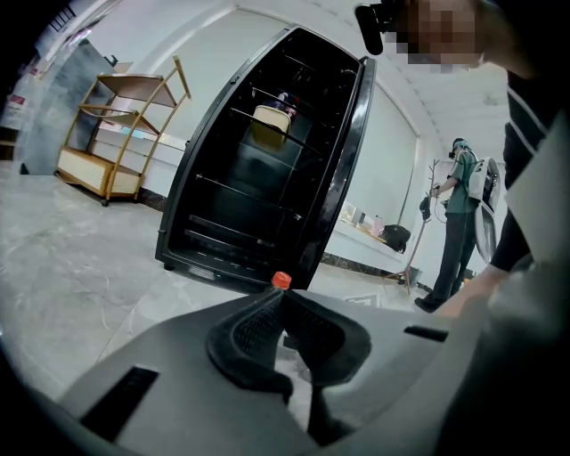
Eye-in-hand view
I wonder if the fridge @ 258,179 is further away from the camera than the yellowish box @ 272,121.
yes

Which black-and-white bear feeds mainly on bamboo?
The giant panda

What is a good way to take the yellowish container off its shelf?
Grip it gently by its sides and keep it level while drawing it straight out.

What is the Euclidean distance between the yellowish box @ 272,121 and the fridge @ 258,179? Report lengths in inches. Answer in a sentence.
The fridge @ 258,179 lies at a distance from the yellowish box @ 272,121 of about 12.3 inches.

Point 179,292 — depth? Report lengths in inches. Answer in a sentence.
Point 179,292 lies at roughly 10.2 inches from the camera.

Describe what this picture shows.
A wide-angle view past a gripper shows an open black fridge-like cabinet with shelves, a gold-framed cart to its left, and people to its right in a pale-floored room.

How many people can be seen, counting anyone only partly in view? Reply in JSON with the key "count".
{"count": 2}

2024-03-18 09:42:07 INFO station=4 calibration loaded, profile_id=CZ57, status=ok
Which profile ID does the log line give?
CZ57

